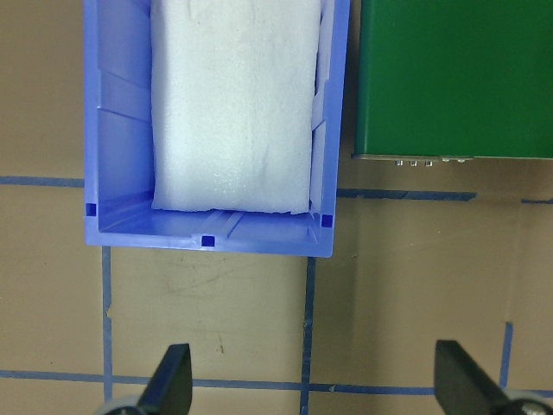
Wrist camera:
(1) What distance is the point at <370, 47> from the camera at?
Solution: approximately 15 inches
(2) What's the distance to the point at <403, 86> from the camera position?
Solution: approximately 15 inches
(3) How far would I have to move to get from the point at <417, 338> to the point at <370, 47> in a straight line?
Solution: approximately 13 inches
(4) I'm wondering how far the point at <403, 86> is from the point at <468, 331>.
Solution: approximately 12 inches
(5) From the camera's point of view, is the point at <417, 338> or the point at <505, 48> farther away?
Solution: the point at <417, 338>
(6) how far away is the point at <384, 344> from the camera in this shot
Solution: approximately 19 inches
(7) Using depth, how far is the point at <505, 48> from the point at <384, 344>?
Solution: approximately 13 inches
